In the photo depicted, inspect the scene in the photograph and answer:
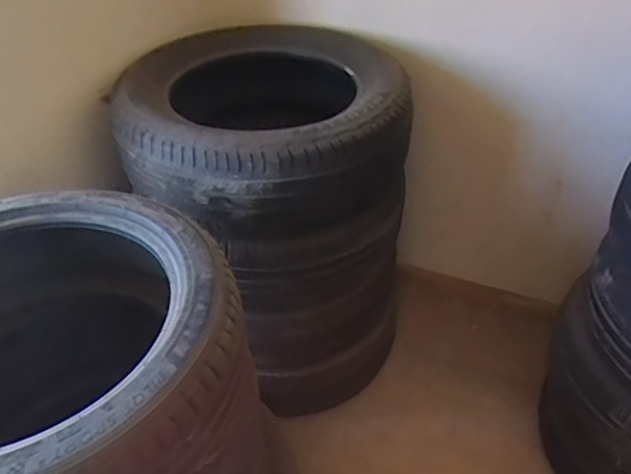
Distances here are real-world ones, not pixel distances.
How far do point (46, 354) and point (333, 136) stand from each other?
71.4cm

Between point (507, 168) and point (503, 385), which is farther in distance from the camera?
point (503, 385)

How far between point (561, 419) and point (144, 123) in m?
1.20

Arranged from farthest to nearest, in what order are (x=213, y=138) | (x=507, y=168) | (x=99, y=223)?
(x=507, y=168), (x=213, y=138), (x=99, y=223)

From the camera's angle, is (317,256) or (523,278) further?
(523,278)

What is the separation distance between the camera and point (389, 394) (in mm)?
1693

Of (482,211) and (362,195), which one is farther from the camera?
(482,211)

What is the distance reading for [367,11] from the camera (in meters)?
1.59

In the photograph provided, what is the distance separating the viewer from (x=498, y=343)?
182.0 cm

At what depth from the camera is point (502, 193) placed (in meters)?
1.65

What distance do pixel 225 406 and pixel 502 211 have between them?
3.940ft

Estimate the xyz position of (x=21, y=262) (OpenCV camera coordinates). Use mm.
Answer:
(-562, 50, 1044)

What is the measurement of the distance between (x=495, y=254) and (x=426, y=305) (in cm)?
29.2

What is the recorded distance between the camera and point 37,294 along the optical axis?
1.06m

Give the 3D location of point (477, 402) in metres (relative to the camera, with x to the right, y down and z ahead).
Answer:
(0.507, 0.517, 1.708)

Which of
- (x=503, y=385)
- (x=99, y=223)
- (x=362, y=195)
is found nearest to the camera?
(x=99, y=223)

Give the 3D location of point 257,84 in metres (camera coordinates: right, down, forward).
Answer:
(-0.165, -0.434, 1.559)

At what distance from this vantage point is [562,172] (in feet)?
4.88

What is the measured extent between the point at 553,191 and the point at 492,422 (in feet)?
2.34

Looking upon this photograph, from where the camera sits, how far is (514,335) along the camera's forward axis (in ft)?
5.97

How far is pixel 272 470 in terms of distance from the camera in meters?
1.14

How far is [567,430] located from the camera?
1.33 m

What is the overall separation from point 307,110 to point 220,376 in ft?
3.19
